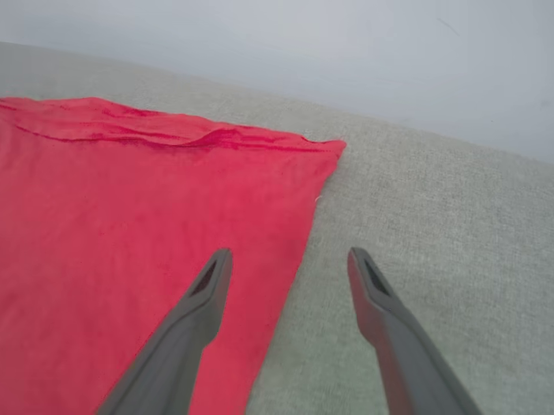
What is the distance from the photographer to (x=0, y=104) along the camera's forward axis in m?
0.28

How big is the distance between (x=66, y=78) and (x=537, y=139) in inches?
24.01

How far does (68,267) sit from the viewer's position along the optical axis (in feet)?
0.68

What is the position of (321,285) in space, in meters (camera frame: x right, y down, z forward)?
(0.031, 0.054, 0.199)

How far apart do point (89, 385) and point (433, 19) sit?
43.3 centimetres

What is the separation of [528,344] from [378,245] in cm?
11.5

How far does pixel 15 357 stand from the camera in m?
0.18

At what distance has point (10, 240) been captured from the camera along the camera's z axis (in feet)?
0.72

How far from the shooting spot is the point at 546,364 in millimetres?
176

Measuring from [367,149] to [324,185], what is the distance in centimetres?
6.2

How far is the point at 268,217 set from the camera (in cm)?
22.3

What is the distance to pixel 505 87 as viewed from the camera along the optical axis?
13.04 inches

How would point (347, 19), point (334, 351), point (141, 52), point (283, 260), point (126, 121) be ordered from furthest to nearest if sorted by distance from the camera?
point (141, 52)
point (347, 19)
point (126, 121)
point (283, 260)
point (334, 351)

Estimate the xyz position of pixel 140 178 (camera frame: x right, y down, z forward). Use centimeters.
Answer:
(-11.7, -2.5, 24.5)

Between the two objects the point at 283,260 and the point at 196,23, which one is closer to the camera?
the point at 283,260

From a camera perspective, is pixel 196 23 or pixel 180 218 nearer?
pixel 180 218

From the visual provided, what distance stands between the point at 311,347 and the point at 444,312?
3.69 inches

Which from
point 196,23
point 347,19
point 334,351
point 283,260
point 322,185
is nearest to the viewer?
point 334,351

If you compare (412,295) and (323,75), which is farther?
(323,75)

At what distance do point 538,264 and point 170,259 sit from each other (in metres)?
0.28

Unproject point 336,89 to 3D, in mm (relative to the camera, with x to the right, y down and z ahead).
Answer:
(86, -171, 410)

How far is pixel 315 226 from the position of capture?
0.22 metres

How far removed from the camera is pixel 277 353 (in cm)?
17.9
